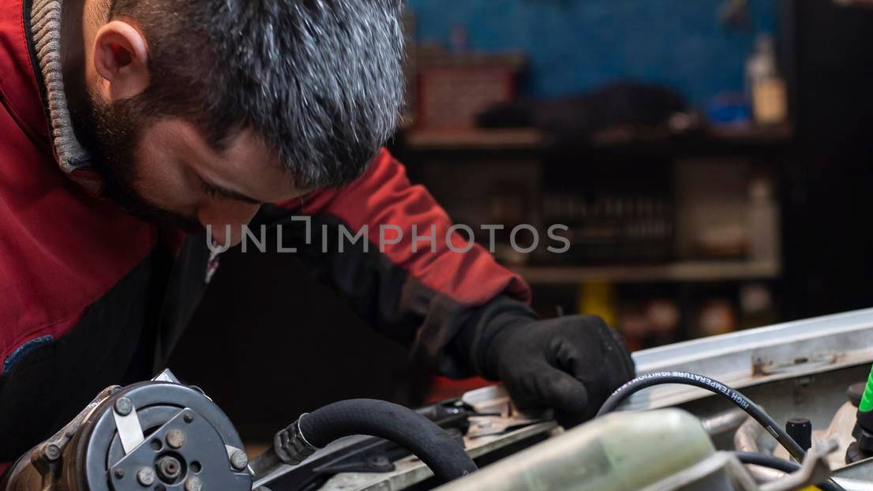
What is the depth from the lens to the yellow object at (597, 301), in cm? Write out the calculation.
Edge pixels: (610, 283), (610, 325)
Physical size parallel to the image plane ≈ 15.6 cm
Size in the image = 325 - 283 = 42 px
Focal length ≈ 1010 px
Depth = focal length · physical size / size in the image = 1010 · 15.6 / 42 = 375.1 cm
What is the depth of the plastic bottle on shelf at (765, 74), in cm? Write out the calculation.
Edge pixels: (757, 36), (773, 124)
Physical size parallel to the image plane ≈ 33.0 cm
Size in the image = √((773 - 757)² + (124 - 36)²) = 89 px
Depth = focal length · physical size / size in the image = 1010 · 33.0 / 89 = 374.5 cm
